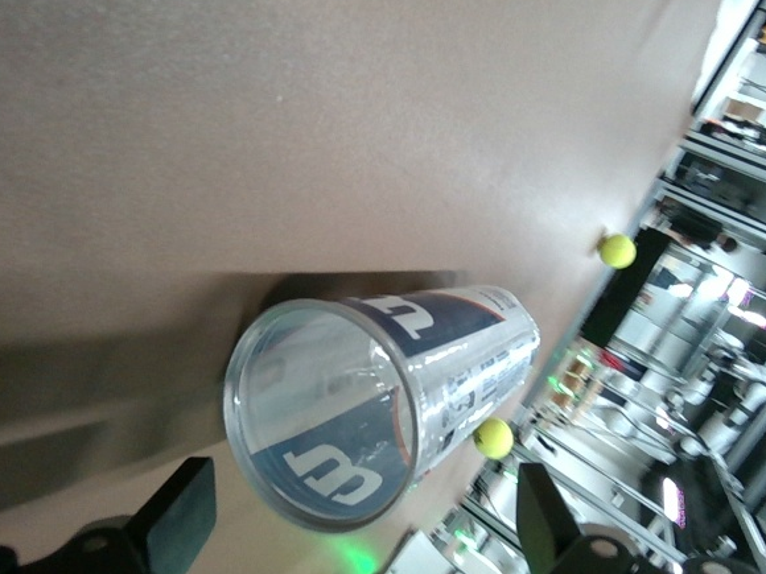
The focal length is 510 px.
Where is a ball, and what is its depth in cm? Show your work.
Pixel: (616, 248)
Opposite edges: (598, 252), (635, 252)
Size in pixels = 635 - 598 = 37 px
Real size: about 6.9 cm
Depth = focal length * real size / size in pixels = 510 * 6.9 / 37 = 95.1 cm
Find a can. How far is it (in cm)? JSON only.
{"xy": [351, 393], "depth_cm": 21.3}
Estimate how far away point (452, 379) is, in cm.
18.6
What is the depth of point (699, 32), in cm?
68.1
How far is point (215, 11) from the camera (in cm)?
10.8
